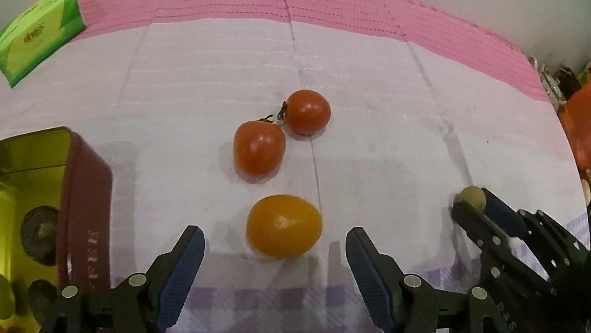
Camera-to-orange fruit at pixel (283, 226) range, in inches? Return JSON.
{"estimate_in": 4.6}
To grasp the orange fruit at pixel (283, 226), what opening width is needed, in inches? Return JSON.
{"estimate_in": 1.5}
